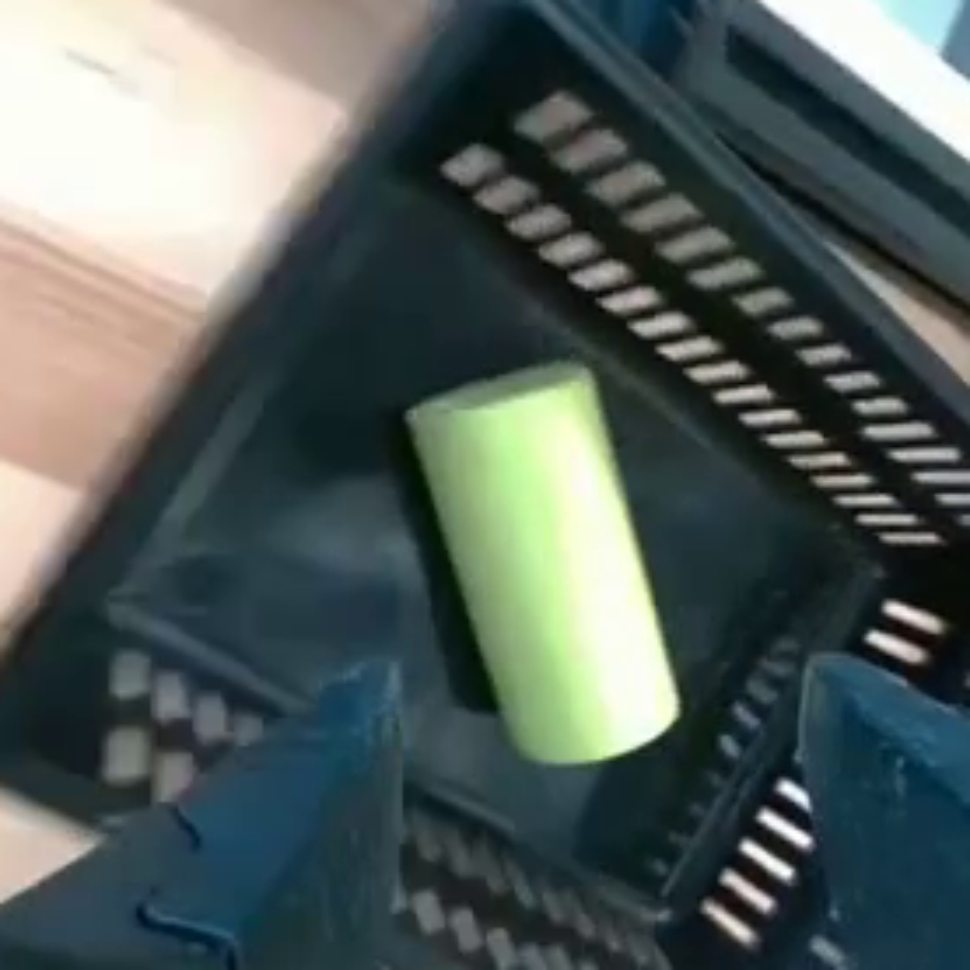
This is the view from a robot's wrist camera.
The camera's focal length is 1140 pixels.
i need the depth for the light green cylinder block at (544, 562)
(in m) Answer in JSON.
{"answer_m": 0.185}
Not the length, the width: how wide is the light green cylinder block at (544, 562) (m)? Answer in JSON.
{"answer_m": 0.031}
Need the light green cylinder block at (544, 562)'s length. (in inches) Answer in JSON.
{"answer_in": 2.6}
